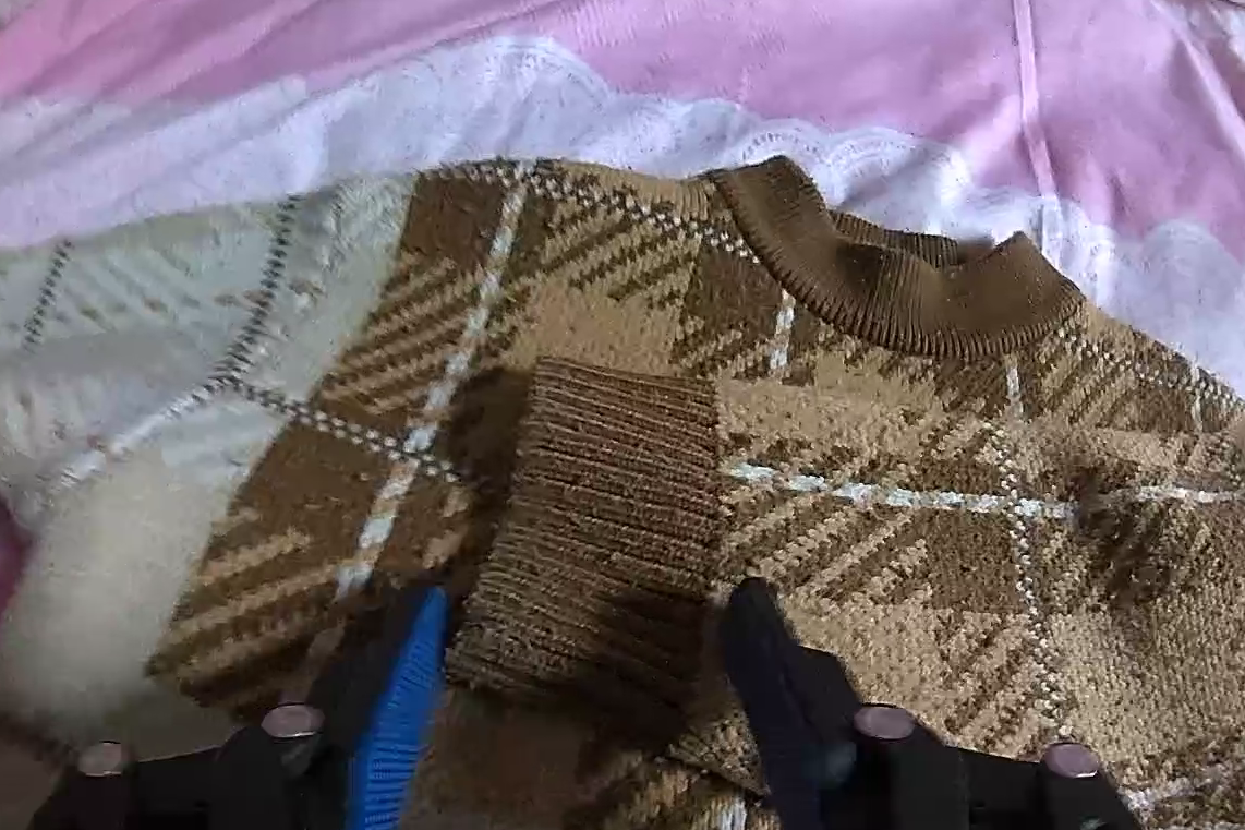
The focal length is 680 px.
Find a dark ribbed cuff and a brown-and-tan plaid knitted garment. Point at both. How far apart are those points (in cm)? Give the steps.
Dark ribbed cuff: pixel (589, 599), depth ≈ 12.3 cm
Brown-and-tan plaid knitted garment: pixel (1038, 530), depth ≈ 14.6 cm
Gap in the image plane ≈ 11.8 cm
Depth gap = 14.6 - 12.3 = 2.3 cm
Distance = √(gap in the image plane² + depth gap²) = √(11.8² + 2.3²) = 12.0 cm
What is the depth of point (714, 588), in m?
0.129
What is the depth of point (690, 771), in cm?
10.4
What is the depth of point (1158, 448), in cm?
15.3
